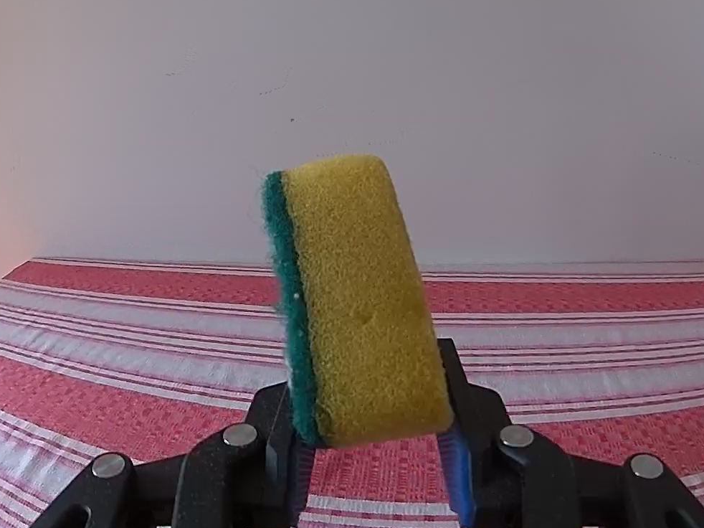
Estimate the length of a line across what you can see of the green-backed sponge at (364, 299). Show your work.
Physical size ~ 2.8 cm
Edge pixels: (281, 317), (423, 287)
Size in the image = sqrt((423 - 281)**2 + (317 - 287)**2) = 145 px
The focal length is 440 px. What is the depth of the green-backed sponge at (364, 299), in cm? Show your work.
Depth = focal length * physical size / size in the image = 440 * 2.8 / 145 = 8.5 cm
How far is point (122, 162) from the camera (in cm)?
38.6
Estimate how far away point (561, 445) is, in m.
0.197
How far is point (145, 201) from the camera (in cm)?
40.0
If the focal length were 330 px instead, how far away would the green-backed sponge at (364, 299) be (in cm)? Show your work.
Depth = focal length * physical size / size in the image = 330 * 2.8 / 145 = 6.4 cm
